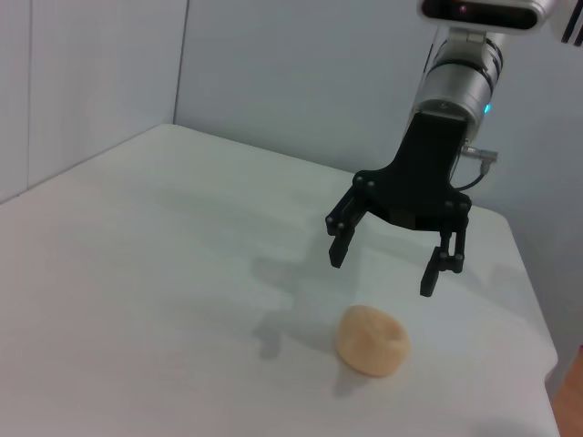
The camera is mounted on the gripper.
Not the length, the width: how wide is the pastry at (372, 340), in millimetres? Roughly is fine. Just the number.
62
